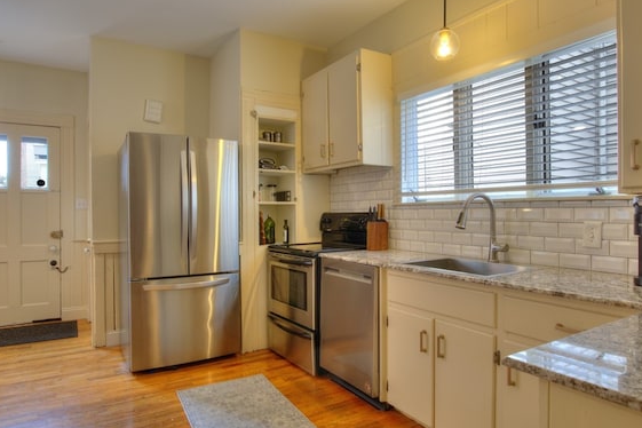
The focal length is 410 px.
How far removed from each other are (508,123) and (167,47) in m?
3.11

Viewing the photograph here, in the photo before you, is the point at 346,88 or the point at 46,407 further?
the point at 346,88

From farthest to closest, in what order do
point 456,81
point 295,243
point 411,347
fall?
point 295,243 > point 456,81 > point 411,347

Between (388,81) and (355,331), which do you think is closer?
(355,331)

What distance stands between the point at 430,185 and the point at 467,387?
1.41 m

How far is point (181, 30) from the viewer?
347 cm

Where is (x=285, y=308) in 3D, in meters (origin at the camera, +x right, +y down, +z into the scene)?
(-0.28, 0.76, 3.27)

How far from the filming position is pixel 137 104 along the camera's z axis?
3.75 m

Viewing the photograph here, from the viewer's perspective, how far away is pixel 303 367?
9.89 feet

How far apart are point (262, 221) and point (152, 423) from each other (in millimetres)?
1794

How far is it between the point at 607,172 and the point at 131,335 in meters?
3.13

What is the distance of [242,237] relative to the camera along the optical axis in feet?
11.3

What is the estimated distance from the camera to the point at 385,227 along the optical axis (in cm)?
305

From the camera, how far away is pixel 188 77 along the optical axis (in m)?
4.03

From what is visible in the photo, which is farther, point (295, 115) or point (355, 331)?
point (295, 115)

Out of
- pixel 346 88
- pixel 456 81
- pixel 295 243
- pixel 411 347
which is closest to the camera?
pixel 411 347

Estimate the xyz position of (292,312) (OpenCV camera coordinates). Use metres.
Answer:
(-0.22, 0.77, 3.16)

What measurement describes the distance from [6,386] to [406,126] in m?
3.34

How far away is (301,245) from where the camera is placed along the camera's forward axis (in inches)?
140

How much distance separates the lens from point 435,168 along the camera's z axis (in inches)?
111

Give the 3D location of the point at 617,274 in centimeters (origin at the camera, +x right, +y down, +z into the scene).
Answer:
(134, 27, 184)

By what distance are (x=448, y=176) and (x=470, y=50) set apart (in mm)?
789

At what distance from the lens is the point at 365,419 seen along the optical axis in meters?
2.30
